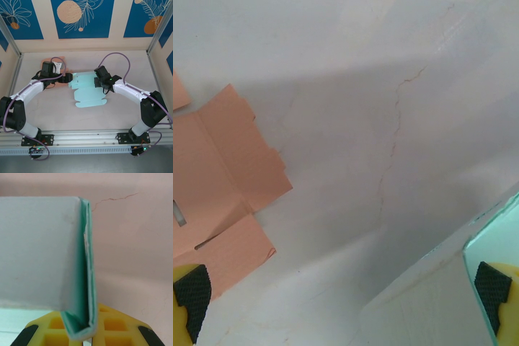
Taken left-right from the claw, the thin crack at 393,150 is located 0.06 m right.
